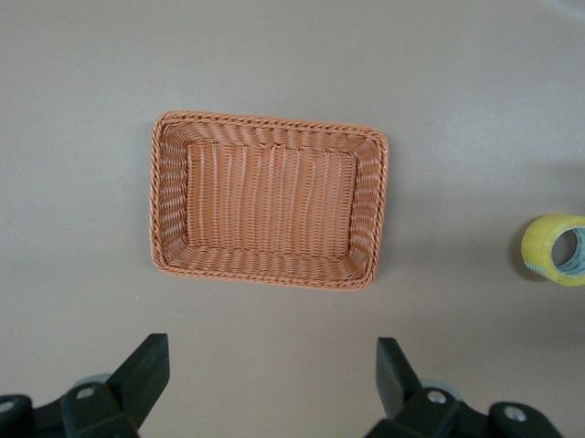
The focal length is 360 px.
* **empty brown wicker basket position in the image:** x=264, y=119
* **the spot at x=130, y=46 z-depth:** 21.5 in
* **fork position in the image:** not in view
